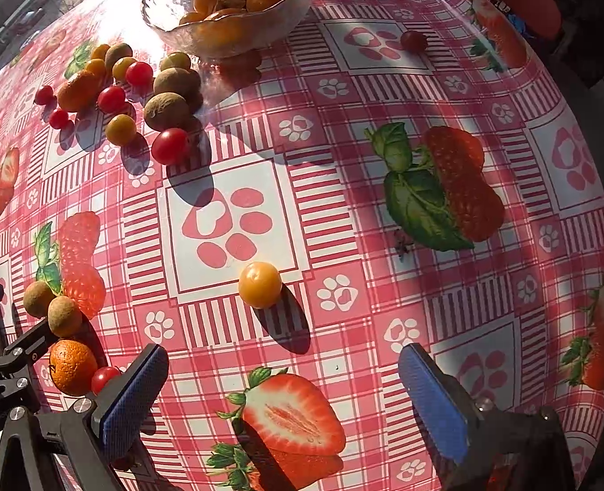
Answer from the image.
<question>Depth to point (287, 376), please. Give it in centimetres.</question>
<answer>Around 12.9 centimetres.</answer>
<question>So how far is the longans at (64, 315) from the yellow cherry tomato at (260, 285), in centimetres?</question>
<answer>About 12.6 centimetres.</answer>
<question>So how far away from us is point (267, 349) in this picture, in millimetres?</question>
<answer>Maybe 132 millimetres.</answer>
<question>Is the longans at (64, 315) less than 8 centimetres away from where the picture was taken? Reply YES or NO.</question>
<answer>NO.</answer>
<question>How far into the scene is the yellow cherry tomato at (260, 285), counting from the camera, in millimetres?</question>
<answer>Roughly 119 millimetres.</answer>
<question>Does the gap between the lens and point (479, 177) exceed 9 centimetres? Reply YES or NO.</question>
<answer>YES.</answer>
